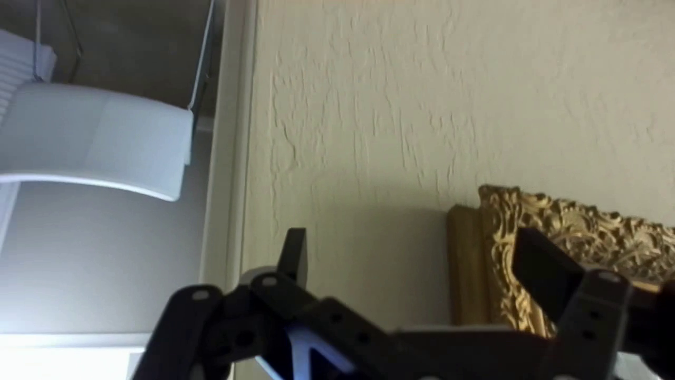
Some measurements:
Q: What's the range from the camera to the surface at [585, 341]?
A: Roughly 8cm
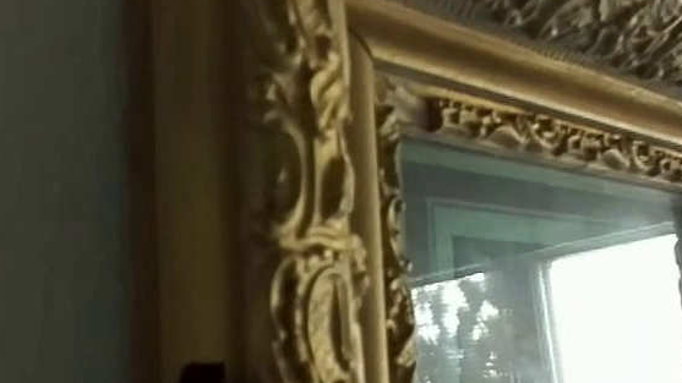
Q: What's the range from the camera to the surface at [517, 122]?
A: Roughly 23cm
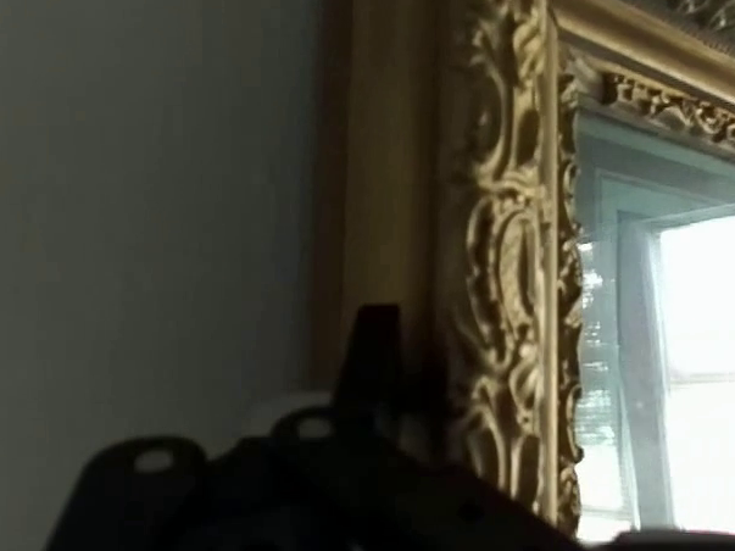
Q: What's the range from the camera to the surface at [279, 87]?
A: Roughly 17cm
